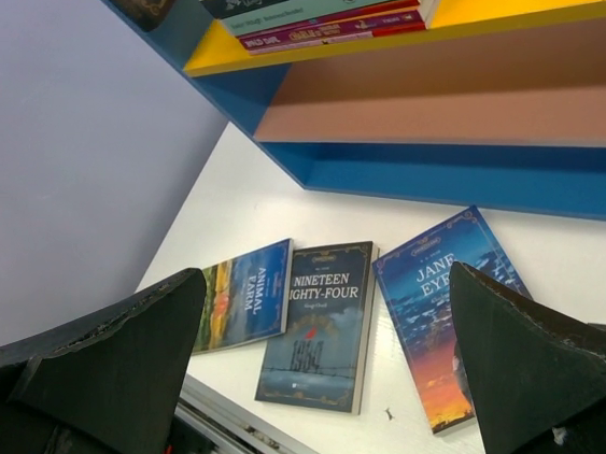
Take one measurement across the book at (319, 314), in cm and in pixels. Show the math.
Real size ≈ 20.3 cm
Edge pixels: (307, 406), (329, 246)
Apparent size = √((329 - 307)² + (406 - 246)²) = 162 px
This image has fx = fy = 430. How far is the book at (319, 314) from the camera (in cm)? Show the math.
Depth = focal length × real size / apparent size = 430 × 20.3 / 162 = 53.9 cm
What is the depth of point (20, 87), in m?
0.64
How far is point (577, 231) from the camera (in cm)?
45.2
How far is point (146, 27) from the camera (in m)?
0.42
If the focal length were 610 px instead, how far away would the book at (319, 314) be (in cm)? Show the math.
Depth = focal length × real size / apparent size = 610 × 20.3 / 162 = 76.4 cm
